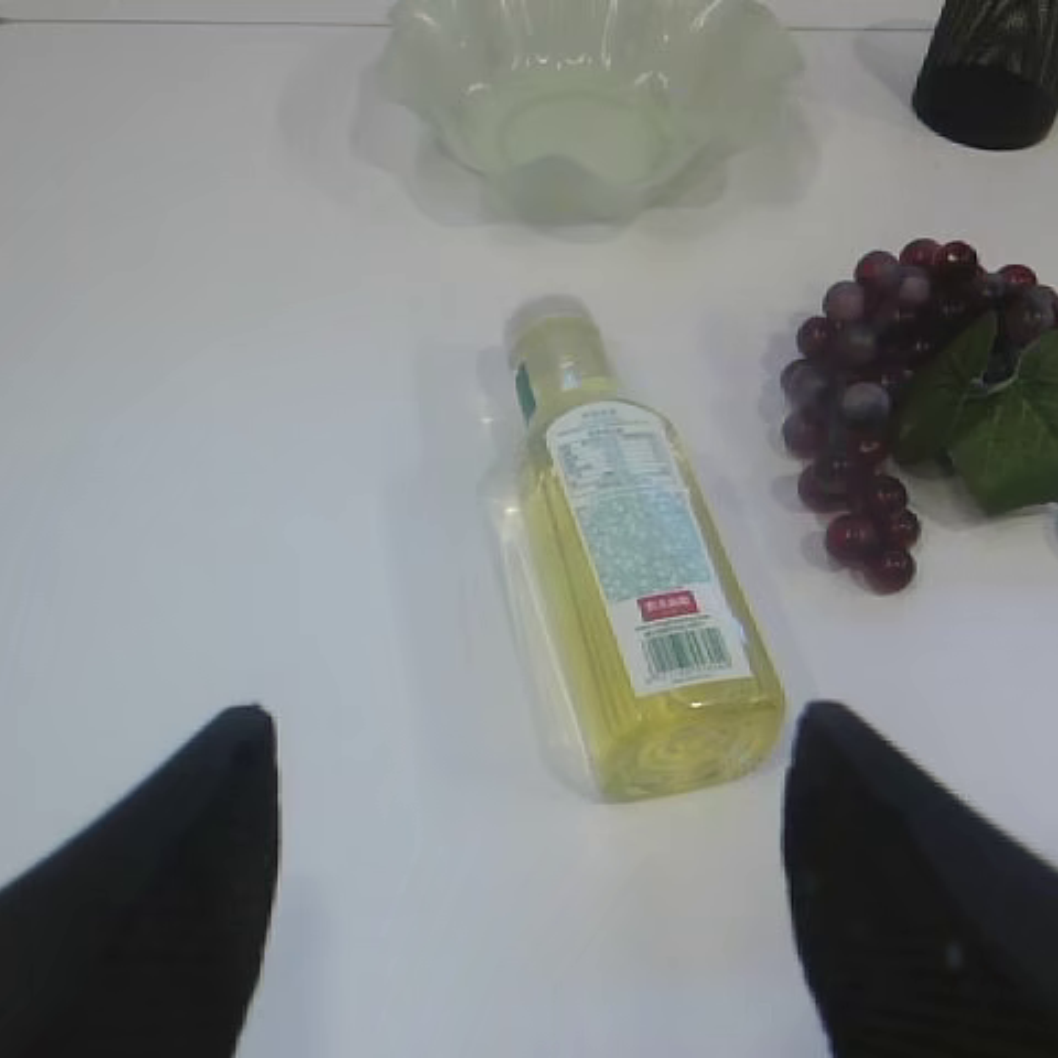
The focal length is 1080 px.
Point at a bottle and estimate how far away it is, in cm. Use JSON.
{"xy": [671, 673], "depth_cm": 32.6}
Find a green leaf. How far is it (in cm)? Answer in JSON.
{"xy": [940, 391], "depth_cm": 43.5}
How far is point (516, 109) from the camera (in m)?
0.609
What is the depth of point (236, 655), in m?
0.394
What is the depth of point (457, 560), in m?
0.423
